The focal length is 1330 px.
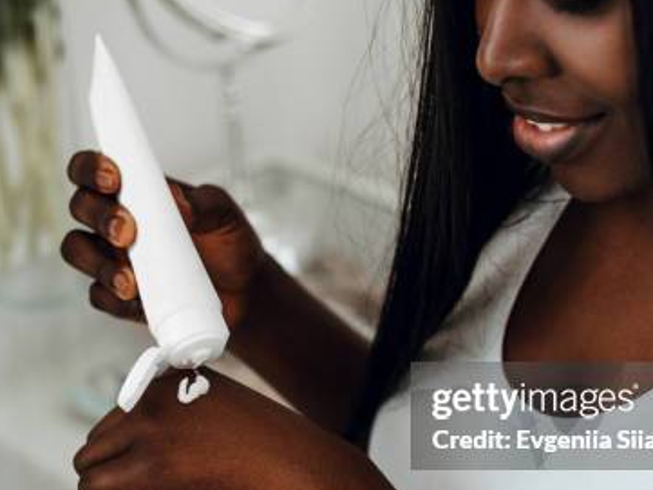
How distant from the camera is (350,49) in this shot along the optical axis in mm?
1270

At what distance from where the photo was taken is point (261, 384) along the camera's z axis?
1.05 m

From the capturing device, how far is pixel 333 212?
1221 millimetres

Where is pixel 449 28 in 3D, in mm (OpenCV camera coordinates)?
(62, -109, 674)

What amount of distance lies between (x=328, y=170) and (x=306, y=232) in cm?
12

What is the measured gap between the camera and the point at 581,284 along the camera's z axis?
0.72m

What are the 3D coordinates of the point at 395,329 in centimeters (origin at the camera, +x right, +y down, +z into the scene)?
(4, 5, 77)

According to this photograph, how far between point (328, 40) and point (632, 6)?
80cm

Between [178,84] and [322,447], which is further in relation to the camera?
[178,84]

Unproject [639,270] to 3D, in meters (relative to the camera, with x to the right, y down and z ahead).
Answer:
(0.16, 0.01, 0.69)

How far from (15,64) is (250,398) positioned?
0.51 meters

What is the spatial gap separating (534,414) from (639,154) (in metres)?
0.16

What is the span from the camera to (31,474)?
0.95m

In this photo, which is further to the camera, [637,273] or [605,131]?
[637,273]

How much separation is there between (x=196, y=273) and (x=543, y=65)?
0.60ft

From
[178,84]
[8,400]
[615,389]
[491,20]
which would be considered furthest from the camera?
[178,84]

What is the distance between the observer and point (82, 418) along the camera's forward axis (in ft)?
3.32

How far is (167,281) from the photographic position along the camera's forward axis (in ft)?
1.99

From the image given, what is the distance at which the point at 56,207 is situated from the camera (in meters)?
1.11

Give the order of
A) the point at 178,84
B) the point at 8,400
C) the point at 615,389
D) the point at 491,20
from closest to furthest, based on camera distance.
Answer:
the point at 491,20 → the point at 615,389 → the point at 8,400 → the point at 178,84

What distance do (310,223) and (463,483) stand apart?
21.0 inches

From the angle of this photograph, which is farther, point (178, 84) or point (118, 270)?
point (178, 84)

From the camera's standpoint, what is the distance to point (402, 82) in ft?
3.22
